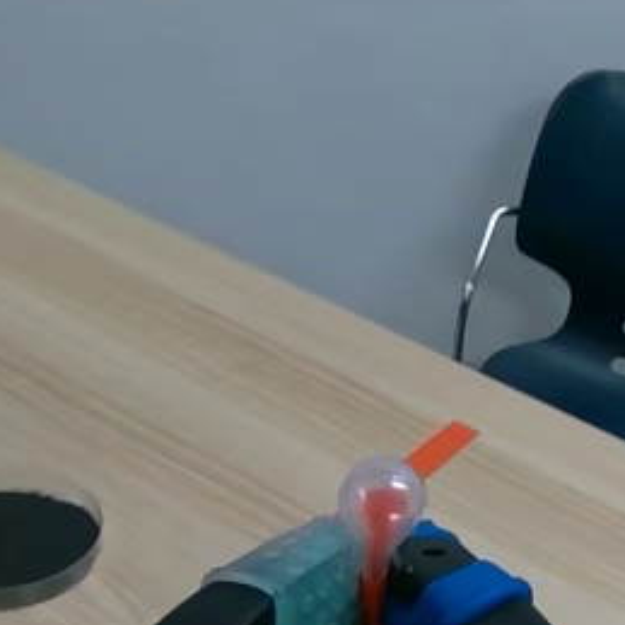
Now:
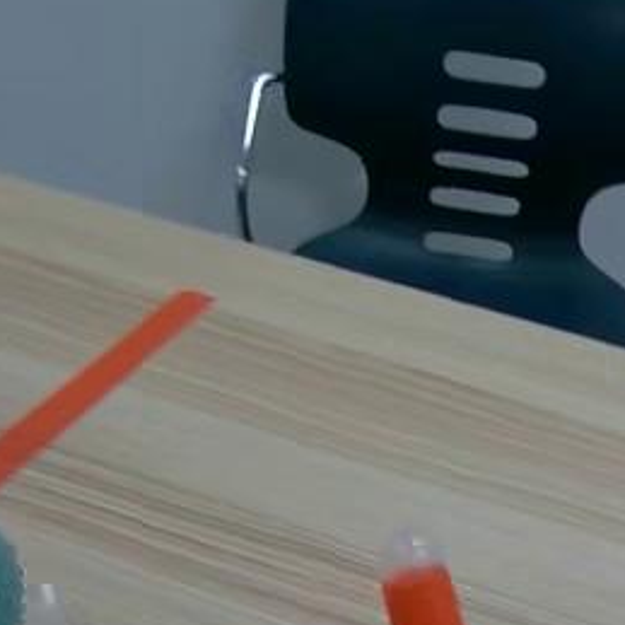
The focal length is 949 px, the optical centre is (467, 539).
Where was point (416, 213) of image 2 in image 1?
[608, 339]
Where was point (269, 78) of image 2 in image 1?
[505, 211]
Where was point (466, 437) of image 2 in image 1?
out of view
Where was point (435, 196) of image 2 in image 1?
out of view
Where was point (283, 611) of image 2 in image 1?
out of view
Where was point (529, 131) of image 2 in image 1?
out of view
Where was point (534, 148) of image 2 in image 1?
out of view
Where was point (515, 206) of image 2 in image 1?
out of view
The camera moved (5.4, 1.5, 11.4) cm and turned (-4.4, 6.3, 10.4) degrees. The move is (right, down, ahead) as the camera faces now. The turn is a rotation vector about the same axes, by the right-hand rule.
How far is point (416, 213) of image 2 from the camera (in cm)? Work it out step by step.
Match in image 1: (608, 339)
Lens distortion: small
With the camera's turn undone = (608, 339) rotated by (4.4, -6.3, -10.4) degrees = (460, 251)
Disparity in x = 460 - 416 = 44 px
Pixels from centre = 460 - 467 = -7 px
Depth = (focal length × move right - pixels from centre × move ahead) / disparity = (949 × 5.4 - (-7) × 11.4) / 44 = (5124.6 - (-79.8)) / 44 = 5204.4 / 44 = 118.3 cm
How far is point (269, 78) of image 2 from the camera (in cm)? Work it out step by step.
Match in image 1: (505, 211)
Lens distortion: too large to triangulate
Depth ≈ 101.7 cm
